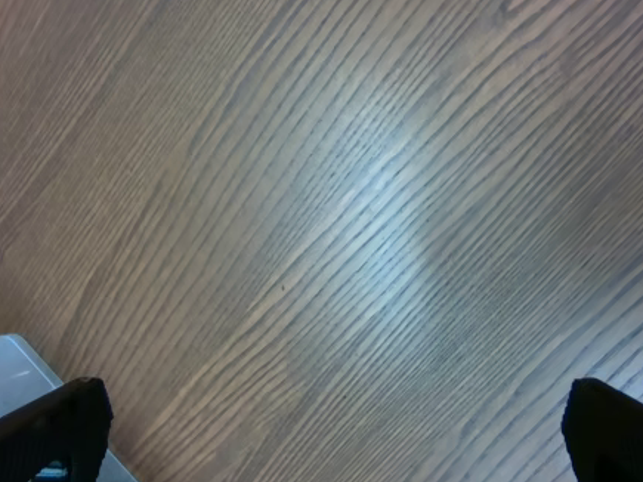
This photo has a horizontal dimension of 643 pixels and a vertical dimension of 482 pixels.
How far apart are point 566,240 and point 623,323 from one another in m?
0.06

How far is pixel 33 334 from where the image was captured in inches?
17.36

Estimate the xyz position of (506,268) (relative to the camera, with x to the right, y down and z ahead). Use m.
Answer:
(0.119, 0.017, 0.307)

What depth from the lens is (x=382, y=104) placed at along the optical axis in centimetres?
32.1

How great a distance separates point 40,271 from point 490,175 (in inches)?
15.21

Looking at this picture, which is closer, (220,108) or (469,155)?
(469,155)

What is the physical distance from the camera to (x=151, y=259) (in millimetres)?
392

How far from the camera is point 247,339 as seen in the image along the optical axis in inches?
14.62

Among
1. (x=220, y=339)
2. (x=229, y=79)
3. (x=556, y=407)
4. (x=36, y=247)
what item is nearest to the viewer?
(x=556, y=407)

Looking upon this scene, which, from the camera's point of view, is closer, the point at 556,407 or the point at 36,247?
the point at 556,407

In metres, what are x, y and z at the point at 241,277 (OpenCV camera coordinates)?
(-0.061, 0.027, 0.368)

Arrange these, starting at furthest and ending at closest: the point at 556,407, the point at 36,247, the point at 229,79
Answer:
the point at 36,247, the point at 229,79, the point at 556,407

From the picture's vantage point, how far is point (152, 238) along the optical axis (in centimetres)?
39.0

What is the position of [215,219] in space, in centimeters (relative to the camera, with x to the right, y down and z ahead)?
(-8.1, -1.7, 37.0)

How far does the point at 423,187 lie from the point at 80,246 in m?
0.29

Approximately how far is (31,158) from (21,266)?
99 mm

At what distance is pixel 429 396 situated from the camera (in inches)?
13.05

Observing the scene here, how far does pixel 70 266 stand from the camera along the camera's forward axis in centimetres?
42.0

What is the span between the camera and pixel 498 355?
31.4 cm

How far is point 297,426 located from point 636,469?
1.040 feet

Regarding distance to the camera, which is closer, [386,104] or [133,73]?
[386,104]

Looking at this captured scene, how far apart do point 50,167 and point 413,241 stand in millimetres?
316

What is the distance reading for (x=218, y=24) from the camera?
35.3 centimetres
